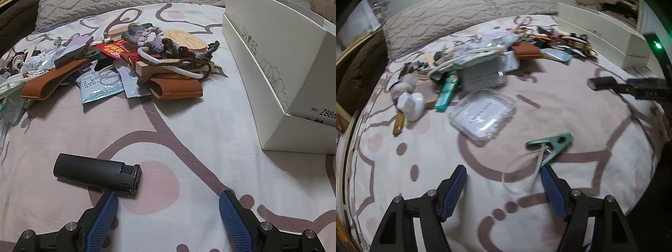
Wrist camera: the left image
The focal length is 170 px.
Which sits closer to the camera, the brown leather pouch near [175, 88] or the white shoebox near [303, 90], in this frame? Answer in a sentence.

In the comparison between the brown leather pouch near [175, 88] and the white shoebox near [303, 90], the closer to the camera is the white shoebox.

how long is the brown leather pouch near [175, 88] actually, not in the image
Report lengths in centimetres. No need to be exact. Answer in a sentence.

End to end, the brown leather pouch near [175, 88] spans about 5 centimeters.

